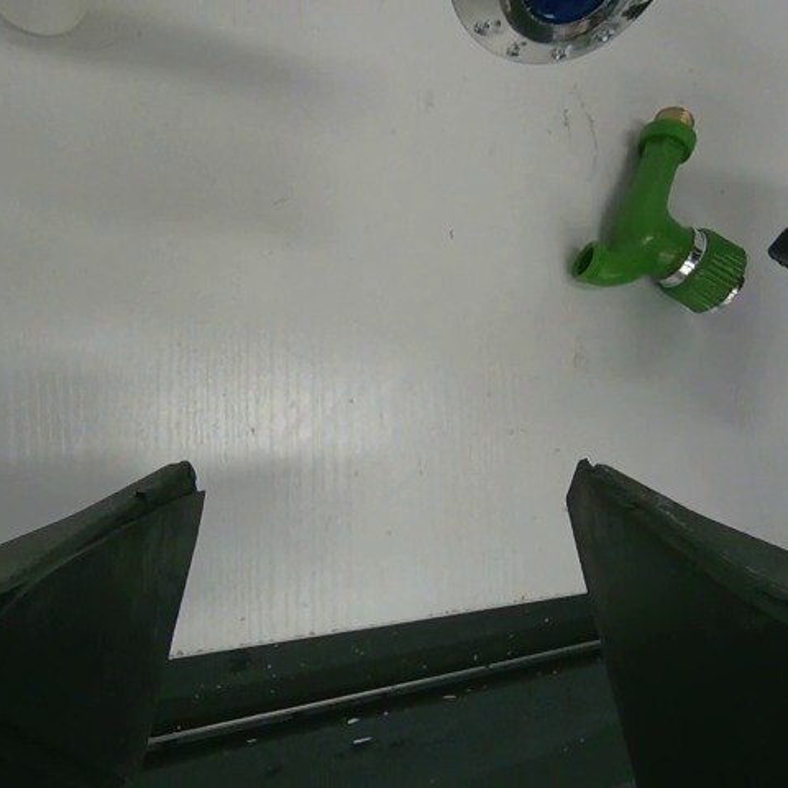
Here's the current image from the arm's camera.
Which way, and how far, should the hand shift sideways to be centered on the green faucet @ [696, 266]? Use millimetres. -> right: 148
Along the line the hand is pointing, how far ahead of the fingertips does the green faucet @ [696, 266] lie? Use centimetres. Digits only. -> 16.5
